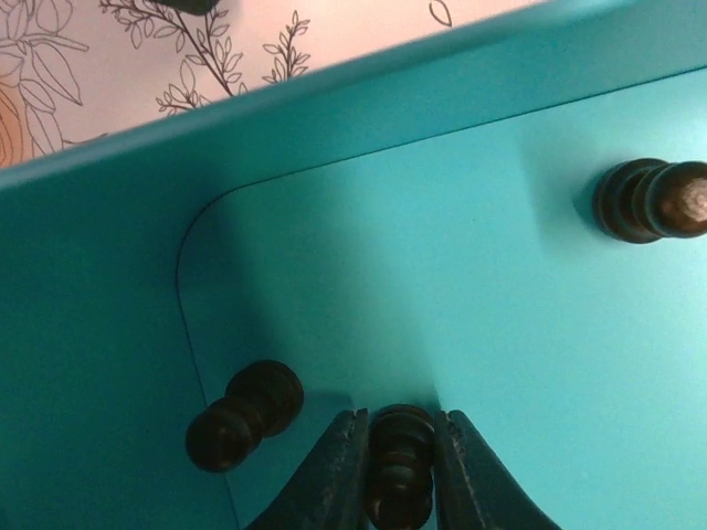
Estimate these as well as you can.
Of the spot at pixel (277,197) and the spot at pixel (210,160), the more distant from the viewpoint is the spot at pixel (277,197).
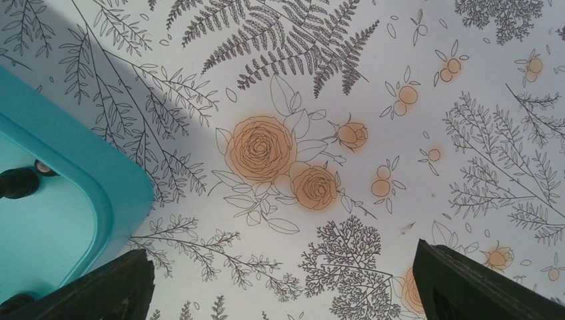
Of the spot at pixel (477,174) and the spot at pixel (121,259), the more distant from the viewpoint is the spot at pixel (477,174).
